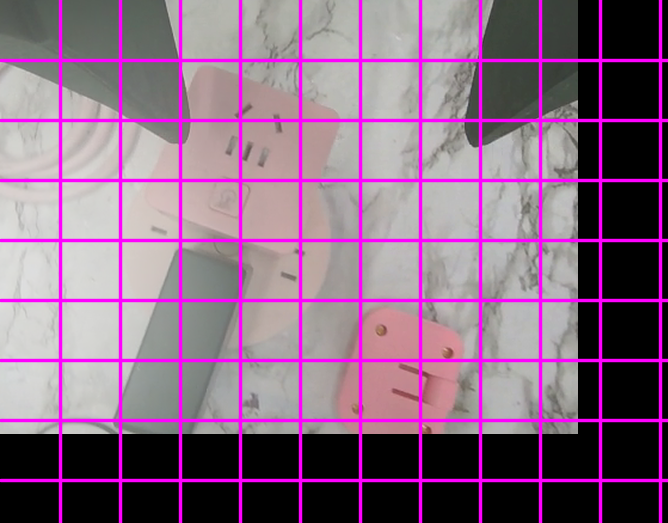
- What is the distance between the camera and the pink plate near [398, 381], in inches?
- 9.4 inches
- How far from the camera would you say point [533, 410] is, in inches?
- 10.2 inches
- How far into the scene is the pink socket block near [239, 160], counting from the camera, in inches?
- 6.9 inches
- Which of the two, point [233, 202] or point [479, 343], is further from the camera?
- point [479, 343]
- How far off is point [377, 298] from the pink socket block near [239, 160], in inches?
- 5.0 inches
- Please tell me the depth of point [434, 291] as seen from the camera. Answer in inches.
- 10.3 inches
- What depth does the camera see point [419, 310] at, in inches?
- 10.3 inches
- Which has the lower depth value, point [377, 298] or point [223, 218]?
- point [223, 218]
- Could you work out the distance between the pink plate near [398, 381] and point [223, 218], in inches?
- 5.2 inches
